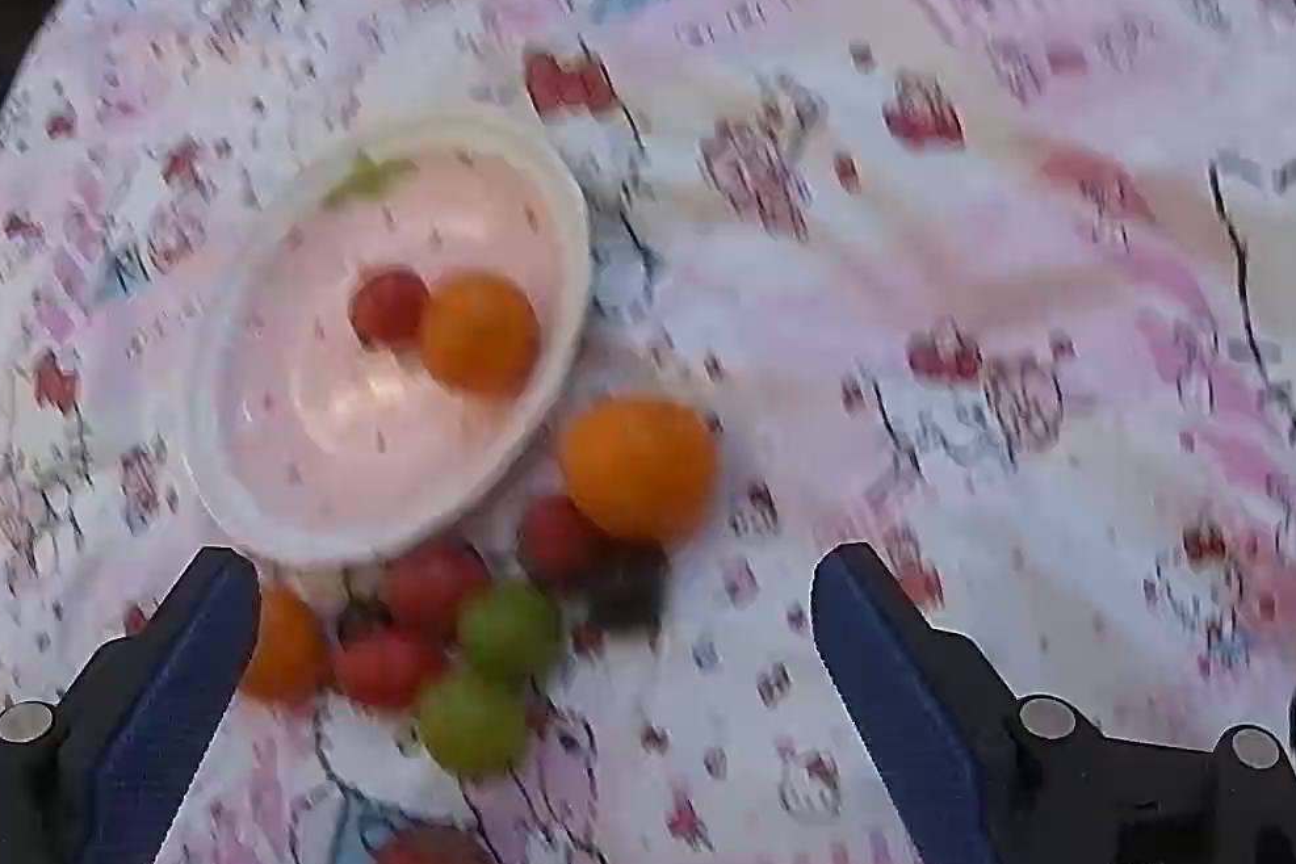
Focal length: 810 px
- Were the photo reflected across its horizontal midline, where would the pink strawberry-print plate at (x=330, y=452) end up, left or right?
- Left.
- If this photo were rotated 90 degrees clockwise, would the pink strawberry-print plate at (x=330, y=452) end up nearer the bottom or top?
- Top.
